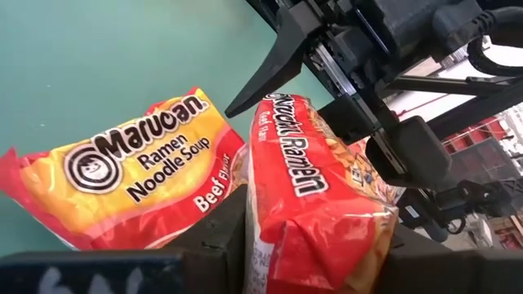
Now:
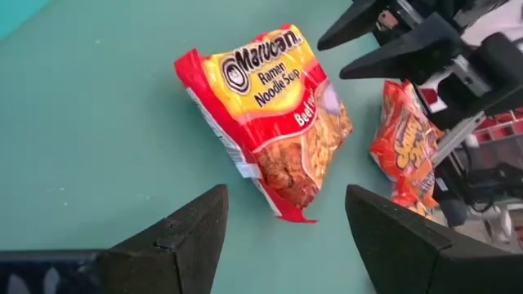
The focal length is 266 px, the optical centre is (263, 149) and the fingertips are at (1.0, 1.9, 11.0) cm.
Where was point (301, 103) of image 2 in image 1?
[207, 180]
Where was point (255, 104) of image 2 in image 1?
[128, 199]
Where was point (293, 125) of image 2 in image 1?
[191, 213]
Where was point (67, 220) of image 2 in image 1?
out of view
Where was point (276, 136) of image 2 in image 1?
[159, 238]
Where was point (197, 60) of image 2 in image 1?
[15, 165]
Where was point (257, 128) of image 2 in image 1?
[124, 235]
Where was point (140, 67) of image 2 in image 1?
out of view
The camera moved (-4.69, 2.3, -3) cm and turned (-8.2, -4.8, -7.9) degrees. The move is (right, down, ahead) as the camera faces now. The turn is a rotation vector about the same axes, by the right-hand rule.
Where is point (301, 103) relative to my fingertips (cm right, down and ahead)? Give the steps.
In image 1: (207, 180)
Lens distortion: small
Without the rotation = (207, 180) rotated by (8.2, 4.8, 7.9) degrees = (229, 135)
Disparity in x = 229 − 301 = -72 px
Pixels from centre = 229 − 263 = -34 px
Depth = (focal length × move right − pixels from centre × move ahead) / disparity = (266 × (-4.69) − (-34) × (-3)) / (-72) = (-1247.54 − 102) / (-72) = -1349.54 / (-72) = 18.7 cm
Right of the camera = (x − centre x) × depth / focal length = (301 − 263) × 18.7 / 266 = 2.7 cm
Down from the camera = (y − centre y) × depth / focal length = (103 − 149) × 18.7 / 266 = -3.2 cm
From the fingertips = (right, down, depth) − fingertips = (2.7, -3.2, 18.7) − (1.0, 1.9, 11.0) = (1.7, -5.1, 7.7) cm
Between the fingers? no
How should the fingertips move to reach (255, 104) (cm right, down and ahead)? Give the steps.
In image 1: (128, 199)
Lens distortion: small
Without the rotation = (128, 199) rotated by (8.2, 4.8, 7.9) degrees = (154, 143)
Disparity in x = 154 − 255 = -101 px
Pixels from centre = 154 − 263 = -109 px
Depth = (focal length × move right − pixels from centre × move ahead) / disparity = (266 × (-4.69) − (-109) × (-3)) / (-101) = (-1247.54 − 327) / (-101) = -1574.54 / (-101) = 15.6 cm
Right of the camera = (x − centre x) × depth / focal length = (255 − 263) × 15.6 / 266 = -0.5 cm
Down from the camera = (y − centre y) × depth / focal length = (104 − 149) × 15.6 / 266 = -2.6 cm
From the fingertips = (right, down, depth) − fingertips = (-0.5, -2.6, 15.6) − (1.0, 1.9, 11.0) = (-1.5, -4.5, 4.6) cm
Between the fingers? no
